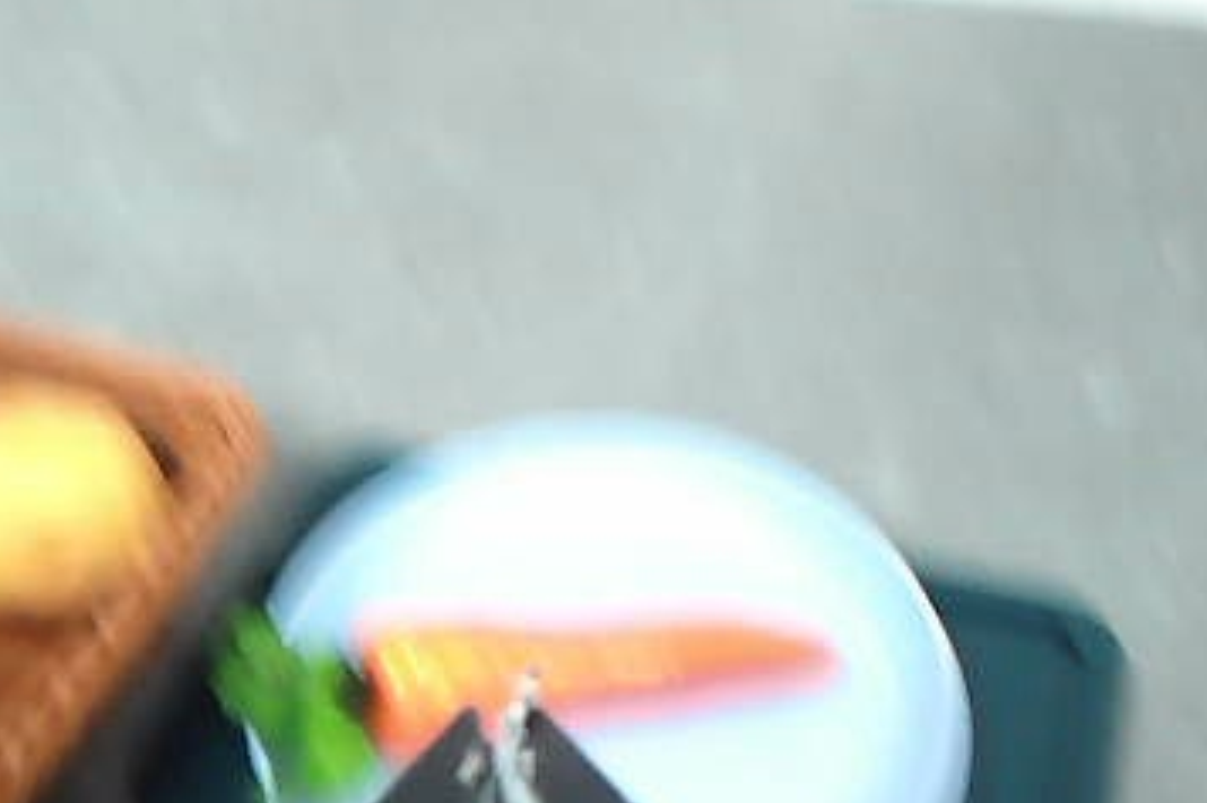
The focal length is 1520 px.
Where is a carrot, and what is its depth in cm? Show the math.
Position in the image: (428, 675)
Opposite edges: (366, 700), (734, 622)
Apparent size = sqrt((734 - 366)^2 + (700 - 622)^2) = 376 px
Real size ≈ 10.9 cm
Distance = focal length * real size / apparent size = 1520 * 10.9 / 376 = 44.1 cm
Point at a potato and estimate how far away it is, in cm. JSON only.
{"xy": [15, 499], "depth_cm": 44.7}
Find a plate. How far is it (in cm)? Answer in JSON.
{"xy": [805, 797], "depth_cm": 42.5}
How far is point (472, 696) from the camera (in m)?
0.418
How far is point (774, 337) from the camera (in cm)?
57.5
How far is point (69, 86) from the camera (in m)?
0.742
